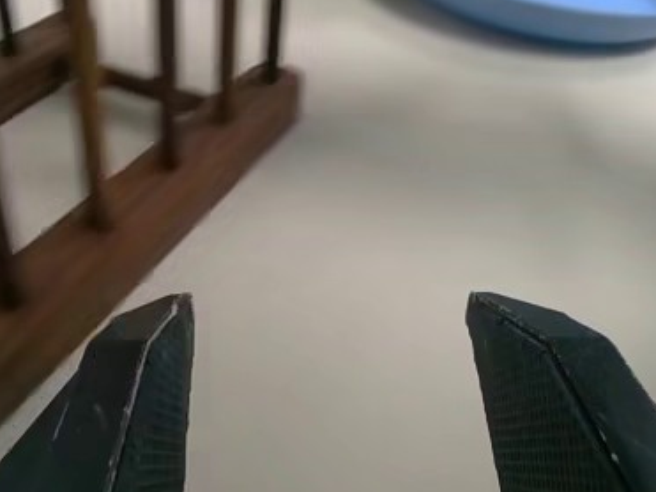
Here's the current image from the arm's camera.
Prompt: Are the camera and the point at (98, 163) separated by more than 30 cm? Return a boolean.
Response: False

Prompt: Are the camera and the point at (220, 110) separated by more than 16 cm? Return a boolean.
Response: True

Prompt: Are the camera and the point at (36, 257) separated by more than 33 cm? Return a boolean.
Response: False

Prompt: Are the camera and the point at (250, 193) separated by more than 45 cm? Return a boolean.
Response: False

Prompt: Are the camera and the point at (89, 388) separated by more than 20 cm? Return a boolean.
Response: False

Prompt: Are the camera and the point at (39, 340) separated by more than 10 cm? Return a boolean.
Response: True

